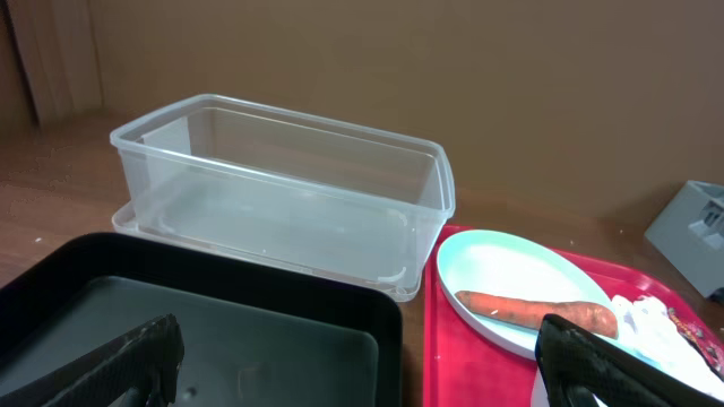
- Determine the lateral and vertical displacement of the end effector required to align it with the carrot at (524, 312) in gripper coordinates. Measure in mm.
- 148 mm right, then 164 mm down
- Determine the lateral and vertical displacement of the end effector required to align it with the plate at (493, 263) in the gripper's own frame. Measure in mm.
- 152 mm right, then 178 mm down
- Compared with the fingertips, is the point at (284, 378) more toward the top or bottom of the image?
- bottom
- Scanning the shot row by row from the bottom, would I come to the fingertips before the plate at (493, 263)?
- yes
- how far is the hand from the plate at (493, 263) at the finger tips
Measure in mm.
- 367 mm
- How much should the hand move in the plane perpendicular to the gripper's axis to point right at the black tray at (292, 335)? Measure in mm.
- 56 mm left, then 151 mm down
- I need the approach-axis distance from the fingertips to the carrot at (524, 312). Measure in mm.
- 186 mm
